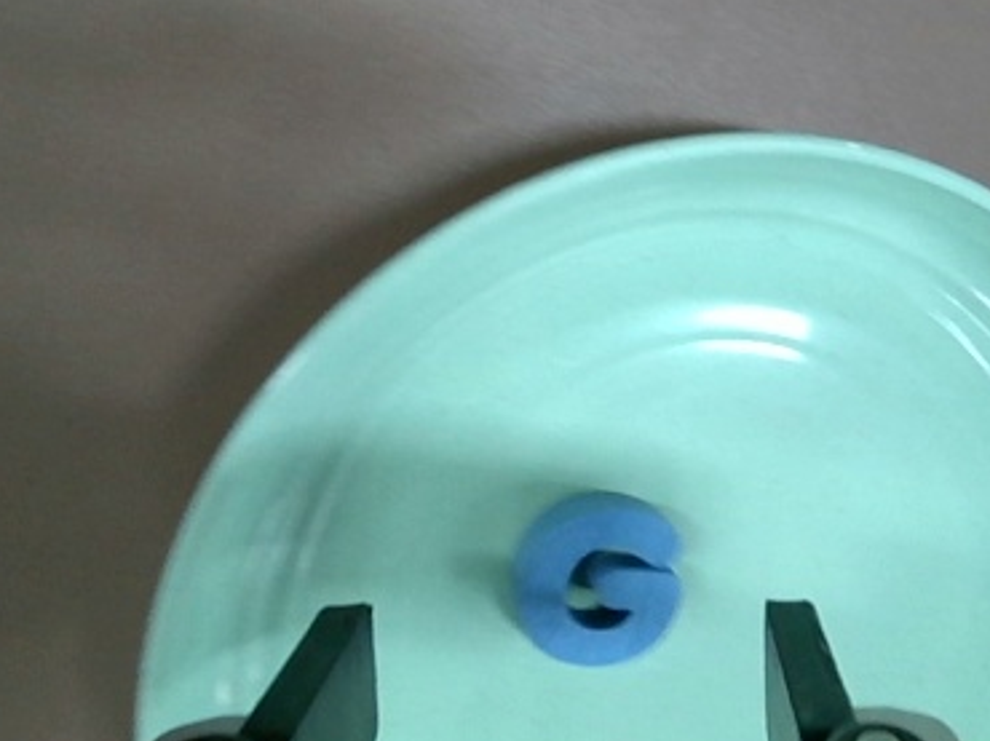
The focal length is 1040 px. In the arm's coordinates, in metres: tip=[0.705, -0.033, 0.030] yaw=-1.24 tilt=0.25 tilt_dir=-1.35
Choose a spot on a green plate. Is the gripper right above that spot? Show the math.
Green plate: pixel (892, 413)
Going straight down, the gripper lands at: (543, 591)
Error right in the picture ≈ 0.069 m
Error up in the picture ≈ 0.027 m
Picture right, in the arm's axes = (cos(yaw), sin(yaw)) = (cos(-1.24), sin(-1.24)) = (0.325, -0.946)
Picture up, in the arm's axes = (-sin(yaw), cos(yaw)) = (0.946, 0.325)
Move = error right * picture right + error up * picture up = 0.069 * (0.325, -0.946) + 0.027 * (0.946, 0.325) = (0.048, -0.056) m
Goal = tip + move = (0.705, -0.033) + (0.048, -0.056) = (0.753, -0.089) m
Length of the move = sqrt(0.048^2 + (-0.056)^2) = 0.074 m
Lined up (within 0.02 m)? 0.074 >= 0.02, so no
